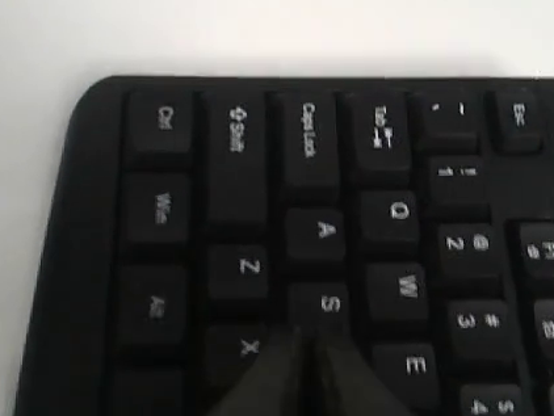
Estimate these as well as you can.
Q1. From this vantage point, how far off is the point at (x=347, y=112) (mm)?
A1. 171

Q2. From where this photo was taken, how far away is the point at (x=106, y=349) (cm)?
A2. 14.7

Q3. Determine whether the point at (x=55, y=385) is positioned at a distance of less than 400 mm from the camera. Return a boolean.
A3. True

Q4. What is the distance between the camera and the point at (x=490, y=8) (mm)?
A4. 211

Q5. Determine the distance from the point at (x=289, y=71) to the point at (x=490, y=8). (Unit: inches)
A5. 2.8

